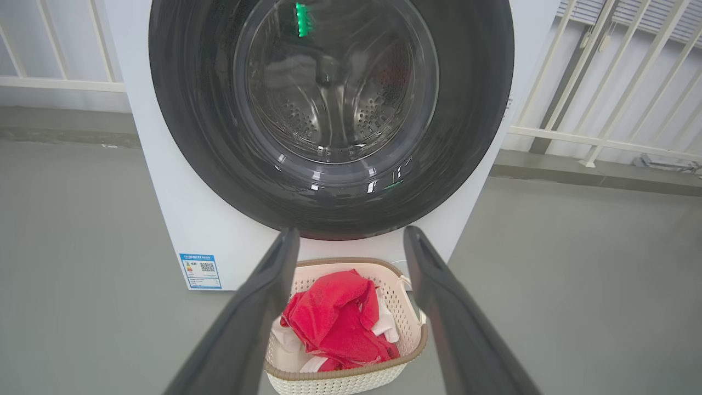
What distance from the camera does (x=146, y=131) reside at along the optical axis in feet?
1.24

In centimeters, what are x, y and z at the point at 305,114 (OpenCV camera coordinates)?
(-7.8, -16.0, 44.9)

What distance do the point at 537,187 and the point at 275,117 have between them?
1556mm

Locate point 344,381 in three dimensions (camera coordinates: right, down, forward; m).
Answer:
(-0.012, 0.282, 0.427)

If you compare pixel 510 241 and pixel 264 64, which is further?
pixel 510 241

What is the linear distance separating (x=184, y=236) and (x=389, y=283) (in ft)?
1.40

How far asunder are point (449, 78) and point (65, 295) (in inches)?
32.70

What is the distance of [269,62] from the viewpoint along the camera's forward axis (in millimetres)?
394

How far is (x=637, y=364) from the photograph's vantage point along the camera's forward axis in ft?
2.20

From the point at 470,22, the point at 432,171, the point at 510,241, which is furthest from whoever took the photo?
the point at 510,241

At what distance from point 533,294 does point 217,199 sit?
92.4 centimetres

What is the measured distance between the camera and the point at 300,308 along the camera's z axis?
500 mm

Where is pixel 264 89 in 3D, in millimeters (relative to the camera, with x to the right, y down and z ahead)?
(-136, -185, 410)

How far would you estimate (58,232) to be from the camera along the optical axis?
61.7 centimetres

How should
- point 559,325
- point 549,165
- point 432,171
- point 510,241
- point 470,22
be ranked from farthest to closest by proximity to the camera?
point 549,165 > point 510,241 > point 559,325 > point 432,171 > point 470,22

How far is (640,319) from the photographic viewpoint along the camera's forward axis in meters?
0.81

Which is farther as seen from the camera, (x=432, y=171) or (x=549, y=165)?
(x=549, y=165)

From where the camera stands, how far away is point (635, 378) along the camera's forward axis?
63.4cm

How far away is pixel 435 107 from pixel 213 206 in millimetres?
414

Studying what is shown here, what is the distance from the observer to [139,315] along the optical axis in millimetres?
515

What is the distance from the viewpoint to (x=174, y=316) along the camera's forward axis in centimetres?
53.0

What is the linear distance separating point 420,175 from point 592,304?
33.03 inches

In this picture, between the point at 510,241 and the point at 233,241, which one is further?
the point at 510,241
